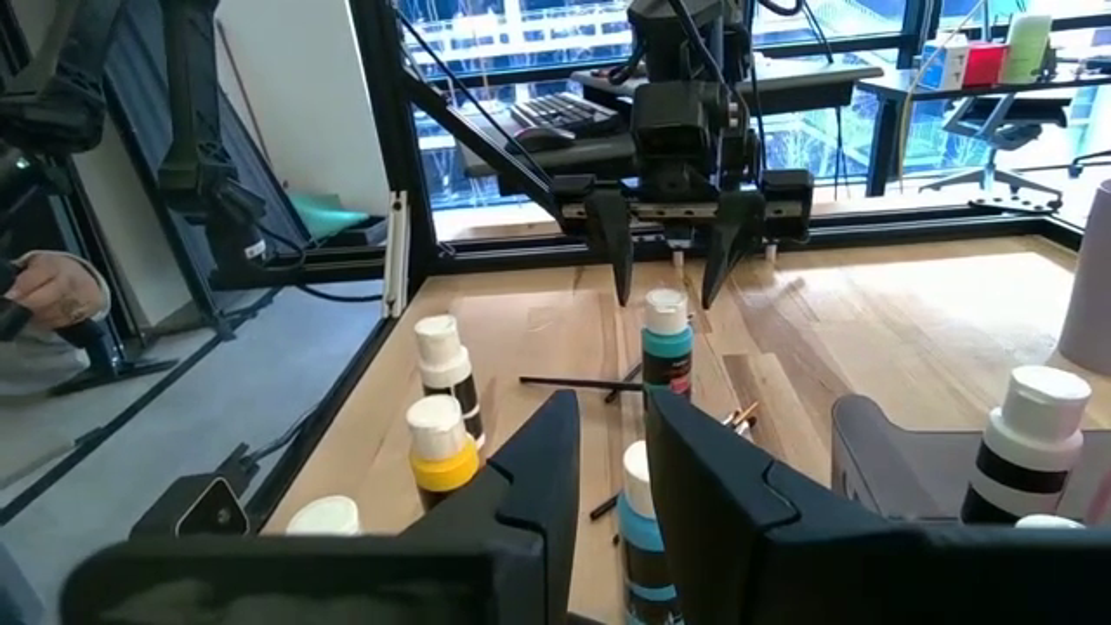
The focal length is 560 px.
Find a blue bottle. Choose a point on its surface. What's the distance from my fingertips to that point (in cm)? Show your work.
Where the fingertips would meet: at (621, 407), depth ≈ 10.9 cm
Blue bottle: at (665, 335), depth ≈ 36.5 cm
Ahead = object depth − fingertip depth = 36.5 − 10.9 = 25.6 cm
Right of the fingertips ≈ 5.4 cm
Down from the fingertips ≈ -0.3 cm
Distance = √(ahead² + right² + down²) = √(25.6² + 5.4² + (-0.3)²) = 26.2 cm
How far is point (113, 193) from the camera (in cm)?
239.6
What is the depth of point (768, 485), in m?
0.066
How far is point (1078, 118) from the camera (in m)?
3.255
